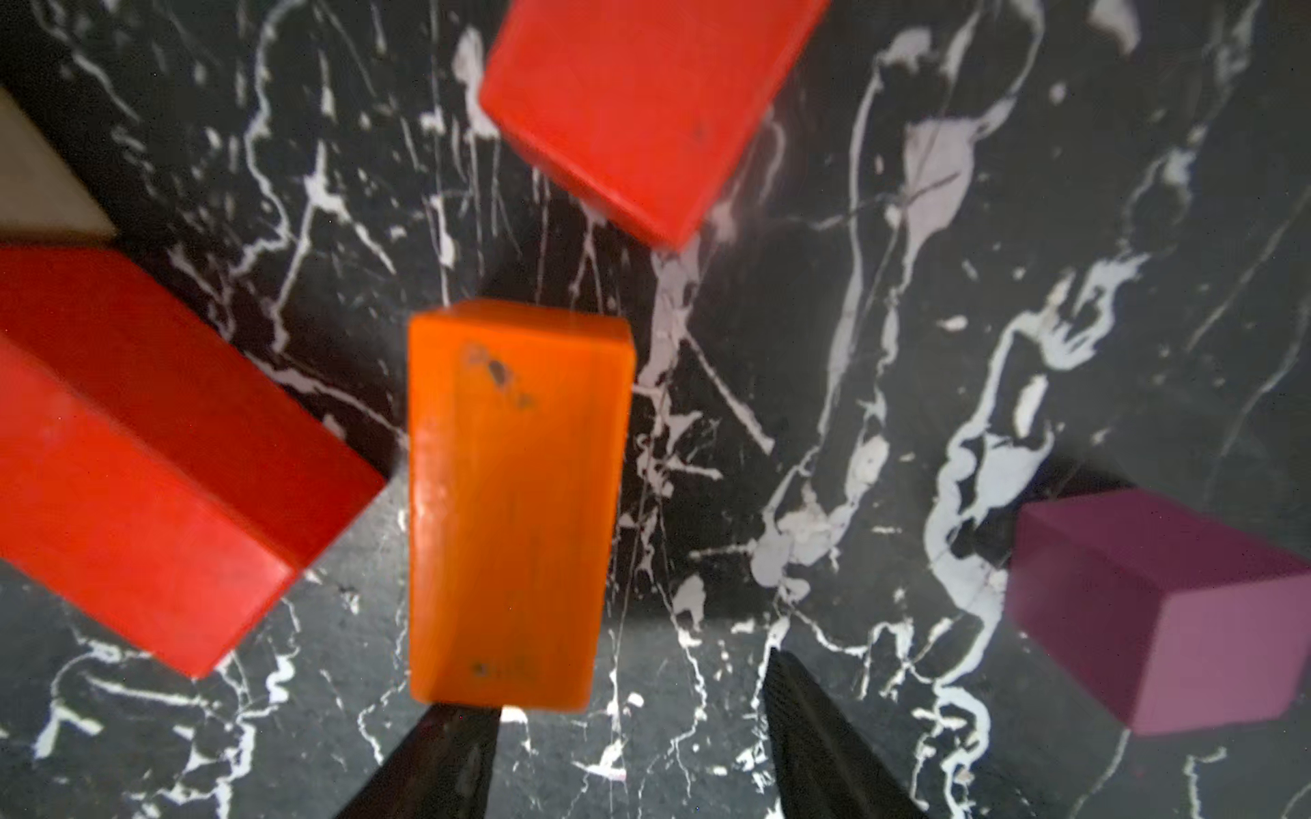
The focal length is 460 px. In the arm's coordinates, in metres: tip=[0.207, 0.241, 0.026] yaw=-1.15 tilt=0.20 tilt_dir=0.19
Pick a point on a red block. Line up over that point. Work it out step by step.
Red block: pixel (179, 487)
Spot straight below the gripper: (657, 625)
Error right in the picture ≈ -0.071 m
Error up in the picture ≈ 0.047 m
Picture right, in the arm's axes = (cos(yaw), sin(yaw)) = (cos(-1.15), sin(-1.15)) = (0.408, -0.913)
Picture up, in the arm's axes = (-sin(yaw), cos(yaw)) = (0.913, 0.408)
Move = error right * picture right + error up * picture up = -0.071 * (0.408, -0.913) + 0.047 * (0.913, 0.408) = (0.014, 0.084) m
New position = tip + move = (0.207, 0.241) + (0.014, 0.084) = (0.221, 0.325) m
Distance to move = sqrt(0.014^2 + 0.084^2) = 0.085 m
Lined up already (within 0.02 m)? 0.085 >= 0.02, so no
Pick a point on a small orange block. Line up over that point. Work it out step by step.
Small orange block: pixel (521, 377)
Spot straight below the gripper: (657, 625)
Error right in the picture ≈ -0.021 m
Error up in the picture ≈ 0.062 m
Picture right, in the arm's axes = (cos(yaw), sin(yaw)) = (cos(-1.15), sin(-1.15)) = (0.408, -0.913)
Picture up, in the arm's axes = (-sin(yaw), cos(yaw)) = (0.913, 0.408)
Move = error right * picture right + error up * picture up = -0.021 * (0.408, -0.913) + 0.062 * (0.913, 0.408) = (0.048, 0.044) m
New position = tip + move = (0.207, 0.241) + (0.048, 0.044) = (0.255, 0.285) m
Distance to move = sqrt(0.048^2 + 0.044^2) = 0.065 m
Lined up already (within 0.02 m)? 0.065 >= 0.02, so no
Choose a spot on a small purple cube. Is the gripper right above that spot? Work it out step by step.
Small purple cube: pixel (1158, 601)
Spot straight below the gripper: (657, 625)
Error right in the picture ≈ 0.084 m
Error up in the picture ≈ 0.025 m
Picture right, in the arm's axes = (cos(yaw), sin(yaw)) = (cos(-1.15), sin(-1.15)) = (0.408, -0.913)
Picture up, in the arm's axes = (-sin(yaw), cos(yaw)) = (0.913, 0.408)
Move = error right * picture right + error up * picture up = 0.084 * (0.408, -0.913) + 0.025 * (0.913, 0.408) = (0.057, -0.066) m
New position = tip + move = (0.207, 0.241) + (0.057, -0.066) = (0.264, 0.175) m
Distance to move = sqrt(0.057^2 + (-0.066)^2) = 0.087 m
Lined up (within 0.02 m)? 0.087 >= 0.02, so no
